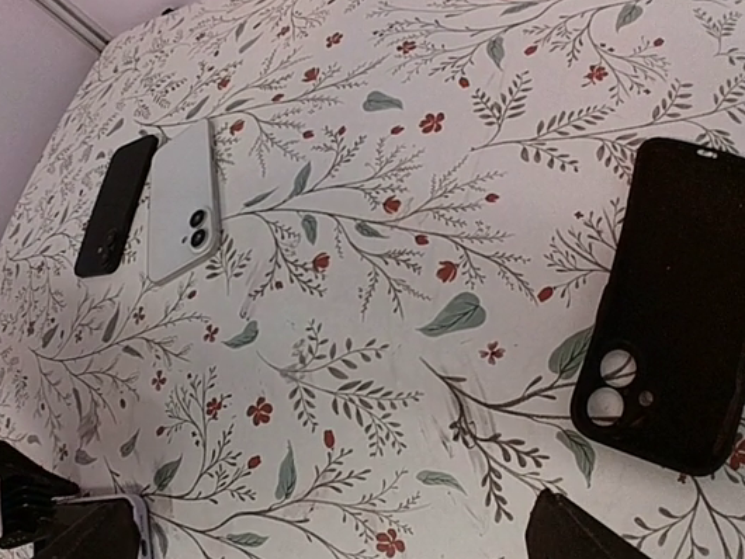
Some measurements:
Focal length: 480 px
**Question:** Rebuilding this photo as paper cutout layers, should the black phone at (661,389) be placed behind the white phone at (186,219)?
**Answer:** no

**Question:** For an observer way out past the black phone at (661,389) and the white phone at (186,219), facing the camera, which would be the foreground object, the black phone at (661,389) or the white phone at (186,219)?
**Answer:** the white phone

**Question:** Would pulling the white phone at (186,219) toward the black phone at (661,389) mean dragging it to the right in the image?
**Answer:** yes

**Question:** To line the white phone at (186,219) up vertically with the black phone at (661,389) in the picture, must the white phone at (186,219) slide to the left?
**Answer:** no

